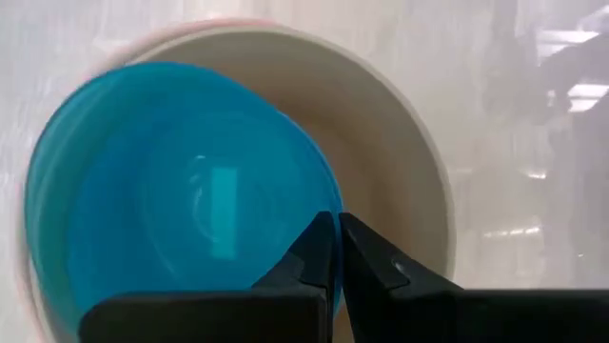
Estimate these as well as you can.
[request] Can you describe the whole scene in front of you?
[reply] I am looking down at a blue, round, bowl-like container inside a larger pale cream one with a hint of pink at its outer edge. My black gripper fingers meet at the blue container's rim. Everything is on a pale, shiny surface that reflects bright lights.
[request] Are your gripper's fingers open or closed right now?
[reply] Closed, or nearly so
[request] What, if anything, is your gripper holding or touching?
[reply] The rim of a blue bowl or cup
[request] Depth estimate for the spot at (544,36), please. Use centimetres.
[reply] 27.4
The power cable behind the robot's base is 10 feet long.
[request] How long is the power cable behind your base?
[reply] 10 feet
